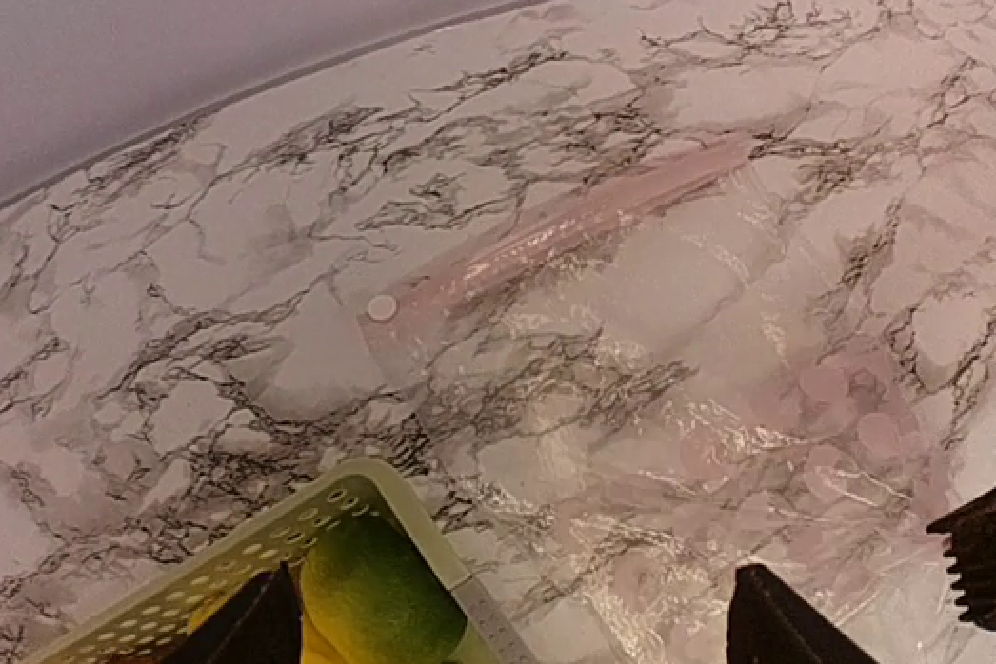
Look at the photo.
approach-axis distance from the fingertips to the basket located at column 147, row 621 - 82mm.
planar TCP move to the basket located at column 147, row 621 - 164mm to the left, 153mm down.
